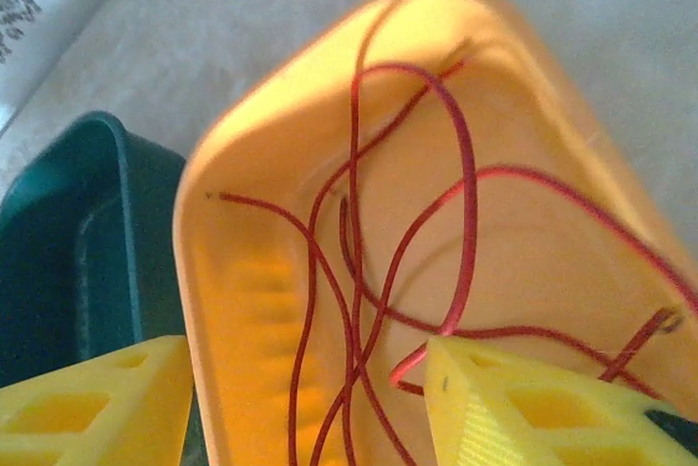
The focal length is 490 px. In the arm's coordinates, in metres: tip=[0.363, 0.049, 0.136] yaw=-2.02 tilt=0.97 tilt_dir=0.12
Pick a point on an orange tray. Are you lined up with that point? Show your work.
Orange tray: at (551, 269)
Going straight down, the gripper lands at: (505, 346)
Gap right in the picture ≈ 0.021 m
Gap up in the picture ≈ 0.027 m
Picture right, in the arm's axes = (cos(yaw), sin(yaw)) = (cos(-2.02), sin(-2.02)) = (-0.434, -0.901)
Picture up, in the arm's axes = (-sin(yaw), cos(yaw)) = (0.901, -0.434)
Move = gap right × picture right + gap up × picture up = 0.021 × (-0.434, -0.901) + 0.027 × (0.901, -0.434) = (0.015, -0.031) m
Goal = tip + move = (0.363, 0.049) + (0.015, -0.031) = (0.378, 0.018) m
Length of the move = √(0.015² + (-0.031)²) = 0.034 m
Lined up (within 0.02 m)? 0.034 ≥ 0.02, so no
